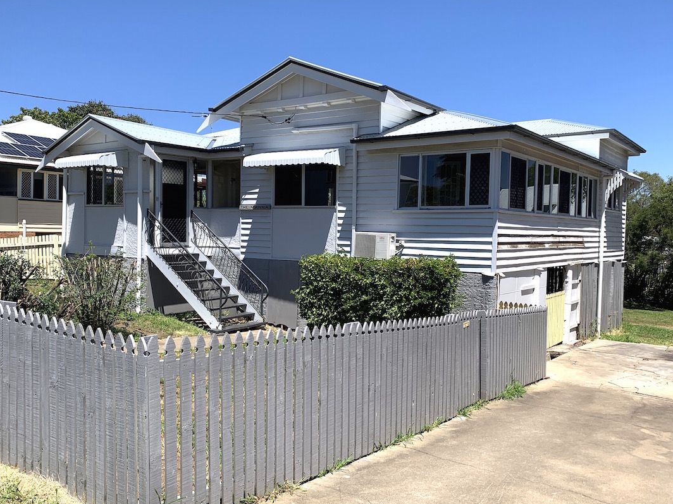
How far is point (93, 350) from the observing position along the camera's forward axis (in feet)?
16.1

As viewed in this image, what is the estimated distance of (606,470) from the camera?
6.57 meters

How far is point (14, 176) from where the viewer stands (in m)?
25.2

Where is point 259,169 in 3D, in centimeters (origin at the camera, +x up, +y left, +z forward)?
(206, 192, 1562)

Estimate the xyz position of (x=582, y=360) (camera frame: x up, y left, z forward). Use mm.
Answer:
(-2402, -5442, 13772)

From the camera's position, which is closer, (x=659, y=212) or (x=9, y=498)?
(x=9, y=498)

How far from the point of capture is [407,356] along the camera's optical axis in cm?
728

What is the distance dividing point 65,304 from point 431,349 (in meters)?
6.86

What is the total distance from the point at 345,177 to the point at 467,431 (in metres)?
7.70

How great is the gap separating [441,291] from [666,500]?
6019mm

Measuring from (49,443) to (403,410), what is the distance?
377 centimetres

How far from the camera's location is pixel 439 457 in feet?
22.1

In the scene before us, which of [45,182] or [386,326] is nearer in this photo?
[386,326]

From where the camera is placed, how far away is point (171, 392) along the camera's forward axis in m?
4.68

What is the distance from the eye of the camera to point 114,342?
15.8 ft

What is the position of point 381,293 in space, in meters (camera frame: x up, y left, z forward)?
(-0.75, -0.81, 11.35)

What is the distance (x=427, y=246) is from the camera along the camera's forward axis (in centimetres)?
1299

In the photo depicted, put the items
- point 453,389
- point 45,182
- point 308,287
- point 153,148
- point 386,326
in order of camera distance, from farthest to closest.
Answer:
point 45,182
point 153,148
point 308,287
point 453,389
point 386,326

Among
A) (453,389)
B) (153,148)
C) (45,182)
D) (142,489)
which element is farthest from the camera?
(45,182)

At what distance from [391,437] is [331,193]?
8268mm

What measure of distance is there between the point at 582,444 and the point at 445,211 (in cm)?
616

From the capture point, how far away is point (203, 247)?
54.5ft

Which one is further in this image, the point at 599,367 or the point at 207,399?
the point at 599,367
